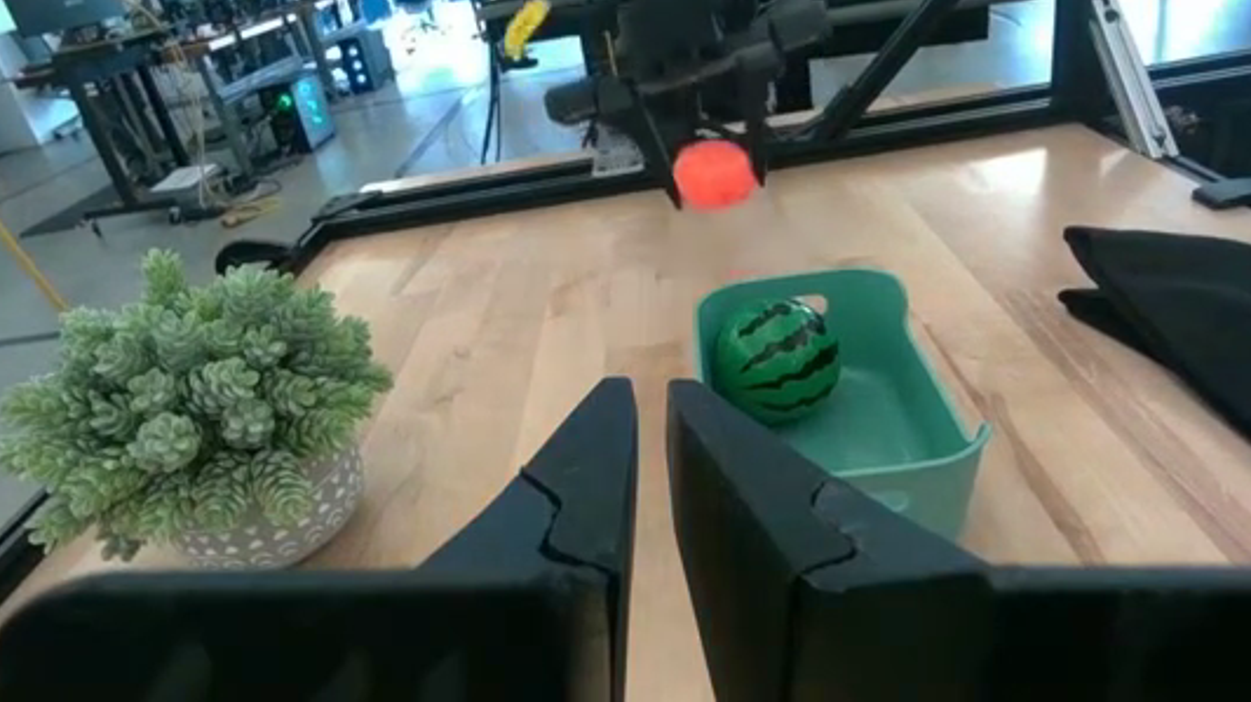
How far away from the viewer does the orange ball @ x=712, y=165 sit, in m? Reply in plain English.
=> About 0.464 meters.
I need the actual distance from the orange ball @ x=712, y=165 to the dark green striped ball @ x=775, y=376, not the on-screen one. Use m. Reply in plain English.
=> Roughly 0.168 meters in a straight line.
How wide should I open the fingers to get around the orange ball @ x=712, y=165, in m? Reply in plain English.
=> 0.044 meters
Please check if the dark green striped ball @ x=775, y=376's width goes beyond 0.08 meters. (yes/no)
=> No
